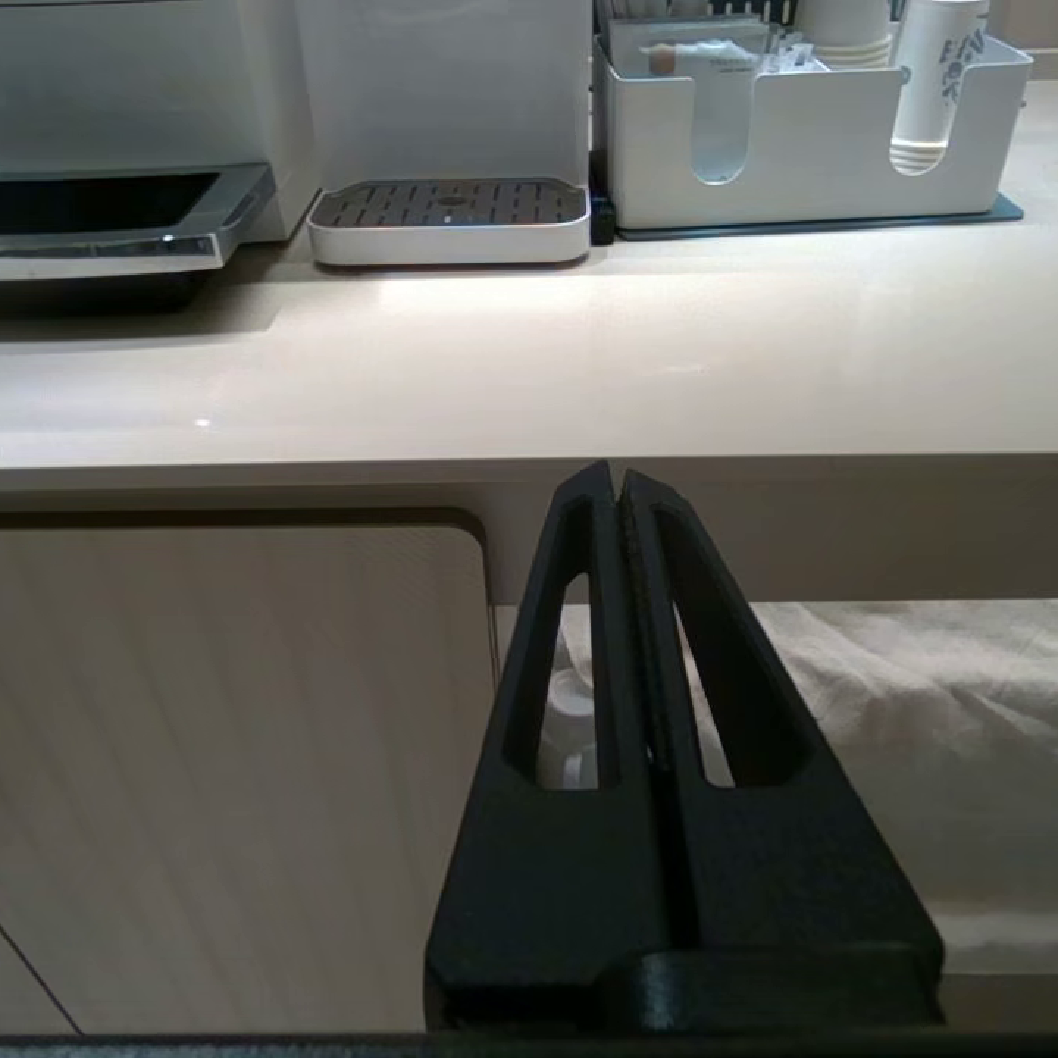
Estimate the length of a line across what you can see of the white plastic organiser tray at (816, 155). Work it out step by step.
Actual size ≈ 9.7 cm
Edge pixels: (814, 72), (819, 220)
Apparent size = √((819 - 814)² + (220 - 72)²) = 148 px
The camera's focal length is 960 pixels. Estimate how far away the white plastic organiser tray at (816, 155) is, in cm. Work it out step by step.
Distance from the camera = focal length × actual size / apparent size = 960 × 9.7 / 148 = 62.9 cm
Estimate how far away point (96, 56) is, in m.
0.592
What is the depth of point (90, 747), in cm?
59.6
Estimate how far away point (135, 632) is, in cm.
52.8
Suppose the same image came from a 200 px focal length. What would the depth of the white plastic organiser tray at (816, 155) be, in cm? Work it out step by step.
Distance from the camera = focal length × actual size / apparent size = 200 × 9.7 / 148 = 13.1 cm
